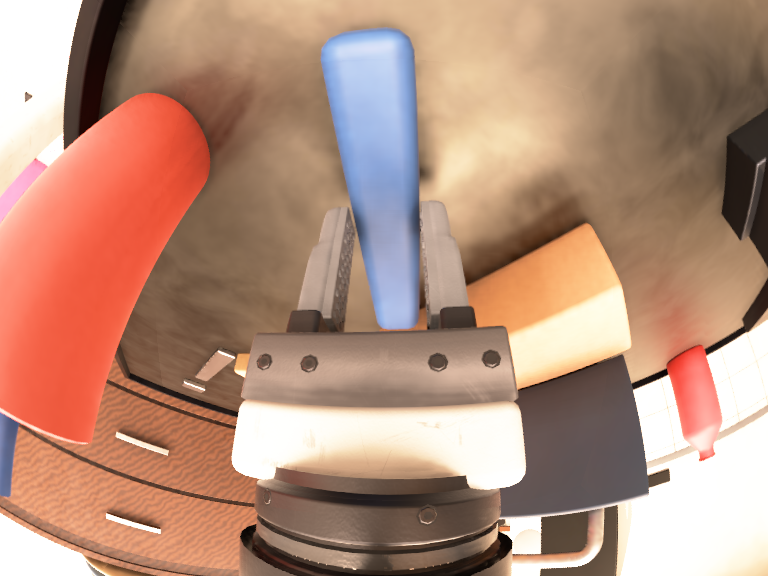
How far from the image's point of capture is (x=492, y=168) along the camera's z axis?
0.120 metres

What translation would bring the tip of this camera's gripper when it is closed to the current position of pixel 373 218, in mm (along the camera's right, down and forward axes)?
(-5, 2, -7)

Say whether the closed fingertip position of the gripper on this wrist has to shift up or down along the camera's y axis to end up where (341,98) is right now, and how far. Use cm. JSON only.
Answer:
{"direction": "up", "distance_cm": 2.9}

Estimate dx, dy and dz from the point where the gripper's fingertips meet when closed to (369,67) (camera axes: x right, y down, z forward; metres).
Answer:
(-0.005, -0.034, -0.057)

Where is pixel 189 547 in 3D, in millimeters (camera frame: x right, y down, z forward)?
(-887, 1183, 729)

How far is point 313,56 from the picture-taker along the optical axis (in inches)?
3.19

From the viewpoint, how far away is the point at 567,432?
17.4cm

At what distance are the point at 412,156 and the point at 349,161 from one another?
2.3cm

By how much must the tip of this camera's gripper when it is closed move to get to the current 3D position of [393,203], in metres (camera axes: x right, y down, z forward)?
(0.003, -0.002, -0.013)

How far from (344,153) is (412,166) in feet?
0.083

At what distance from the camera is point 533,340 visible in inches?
6.00

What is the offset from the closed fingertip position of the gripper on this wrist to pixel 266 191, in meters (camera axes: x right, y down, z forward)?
(-0.060, -0.017, 0.007)

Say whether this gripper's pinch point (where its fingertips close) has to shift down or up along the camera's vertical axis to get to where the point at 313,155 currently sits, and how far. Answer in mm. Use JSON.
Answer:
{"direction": "up", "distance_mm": 28}

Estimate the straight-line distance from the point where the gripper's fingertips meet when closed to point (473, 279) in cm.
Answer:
8.9

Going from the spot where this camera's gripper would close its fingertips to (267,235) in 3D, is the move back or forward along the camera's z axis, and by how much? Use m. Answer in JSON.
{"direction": "forward", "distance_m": 0.033}

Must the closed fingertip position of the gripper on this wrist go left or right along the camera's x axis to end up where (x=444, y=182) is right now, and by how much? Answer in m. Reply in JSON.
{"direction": "right", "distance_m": 0.027}

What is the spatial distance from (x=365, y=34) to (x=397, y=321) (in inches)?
6.36

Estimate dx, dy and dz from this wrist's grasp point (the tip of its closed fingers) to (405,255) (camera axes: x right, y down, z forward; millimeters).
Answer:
(9, 16, 12)

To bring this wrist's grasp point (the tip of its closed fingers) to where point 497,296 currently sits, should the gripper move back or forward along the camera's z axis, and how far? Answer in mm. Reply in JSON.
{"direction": "forward", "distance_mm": 41}

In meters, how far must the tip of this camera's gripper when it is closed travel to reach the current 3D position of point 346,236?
0.024
